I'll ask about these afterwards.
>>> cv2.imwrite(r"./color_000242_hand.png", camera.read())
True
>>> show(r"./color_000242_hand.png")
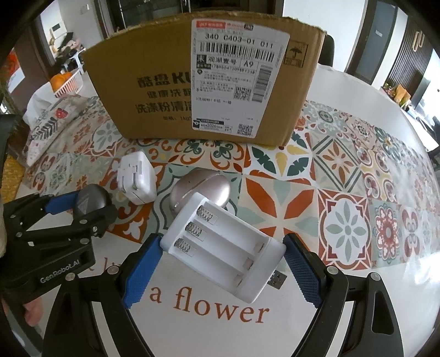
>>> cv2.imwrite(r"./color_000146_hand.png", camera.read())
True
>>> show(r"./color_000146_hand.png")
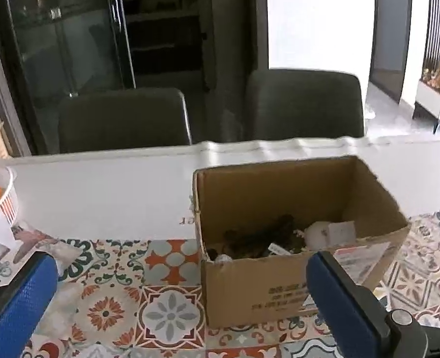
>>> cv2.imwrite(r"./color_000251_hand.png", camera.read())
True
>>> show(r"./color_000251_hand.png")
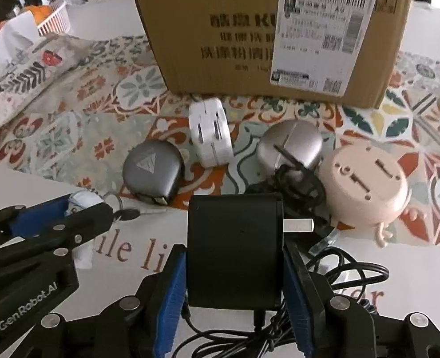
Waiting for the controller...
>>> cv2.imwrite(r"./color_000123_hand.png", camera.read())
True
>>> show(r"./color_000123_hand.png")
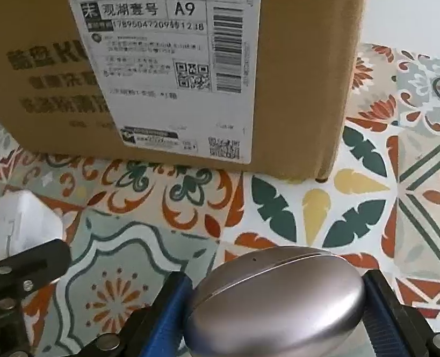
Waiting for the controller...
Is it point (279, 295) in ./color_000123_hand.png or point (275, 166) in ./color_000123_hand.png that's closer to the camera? Point (279, 295) in ./color_000123_hand.png
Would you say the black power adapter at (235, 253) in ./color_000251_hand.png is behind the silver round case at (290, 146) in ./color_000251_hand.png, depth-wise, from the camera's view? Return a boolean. False
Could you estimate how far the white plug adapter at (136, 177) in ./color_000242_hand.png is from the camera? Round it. 14 cm
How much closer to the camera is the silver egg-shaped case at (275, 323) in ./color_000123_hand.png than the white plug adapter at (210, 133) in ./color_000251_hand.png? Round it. 12 cm
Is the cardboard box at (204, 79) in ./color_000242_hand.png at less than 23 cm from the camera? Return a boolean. True
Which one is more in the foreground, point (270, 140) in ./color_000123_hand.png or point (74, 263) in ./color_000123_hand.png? Point (270, 140) in ./color_000123_hand.png
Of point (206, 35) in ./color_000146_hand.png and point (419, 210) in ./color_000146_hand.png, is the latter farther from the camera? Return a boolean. False
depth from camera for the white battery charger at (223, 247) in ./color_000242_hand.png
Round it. 11 cm
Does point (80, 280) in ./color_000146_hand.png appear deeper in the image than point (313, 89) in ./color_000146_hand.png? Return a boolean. False
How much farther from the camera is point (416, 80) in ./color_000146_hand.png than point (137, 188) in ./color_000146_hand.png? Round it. 177 cm
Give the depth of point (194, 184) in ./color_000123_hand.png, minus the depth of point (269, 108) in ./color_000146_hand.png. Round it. -69 cm
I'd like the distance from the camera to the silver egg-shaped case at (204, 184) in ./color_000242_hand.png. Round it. 16 cm
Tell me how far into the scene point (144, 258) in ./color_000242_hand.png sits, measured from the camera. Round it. 8 cm
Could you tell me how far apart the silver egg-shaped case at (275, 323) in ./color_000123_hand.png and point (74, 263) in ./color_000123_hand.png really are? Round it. 14 cm
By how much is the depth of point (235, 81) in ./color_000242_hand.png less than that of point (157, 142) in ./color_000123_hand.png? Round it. 5 cm
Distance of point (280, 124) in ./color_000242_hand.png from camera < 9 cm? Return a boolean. False
